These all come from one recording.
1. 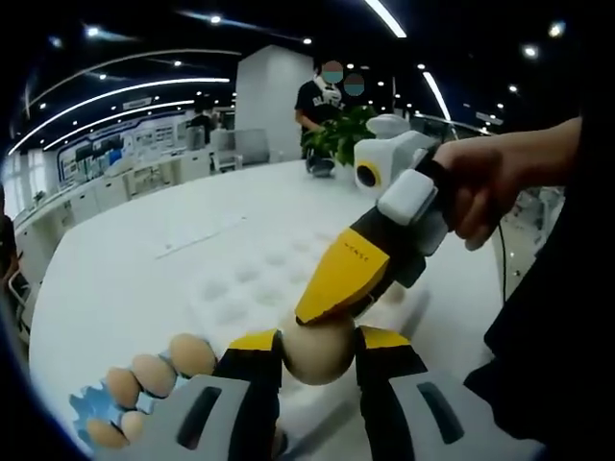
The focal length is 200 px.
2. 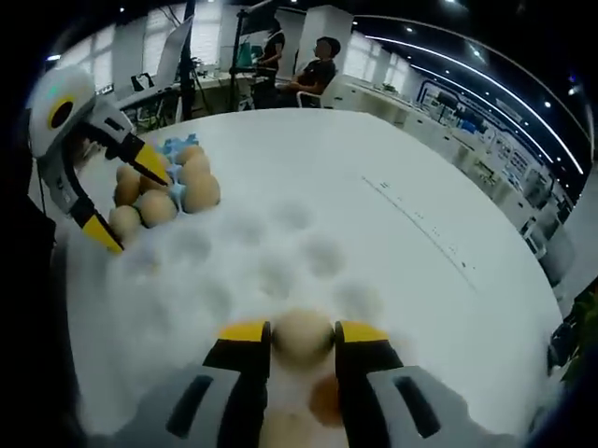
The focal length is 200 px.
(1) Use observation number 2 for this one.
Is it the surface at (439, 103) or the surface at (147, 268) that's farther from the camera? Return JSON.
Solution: {"result": "surface at (439, 103)"}
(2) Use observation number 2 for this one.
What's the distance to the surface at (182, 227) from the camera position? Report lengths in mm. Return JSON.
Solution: {"result_mm": 162}
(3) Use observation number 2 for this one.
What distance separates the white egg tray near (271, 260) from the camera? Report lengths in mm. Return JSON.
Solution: {"result_mm": 159}
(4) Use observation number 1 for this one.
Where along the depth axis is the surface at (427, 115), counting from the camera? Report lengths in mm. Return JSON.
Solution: {"result_mm": 3356}
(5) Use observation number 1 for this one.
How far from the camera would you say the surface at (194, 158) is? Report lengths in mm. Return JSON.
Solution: {"result_mm": 2191}
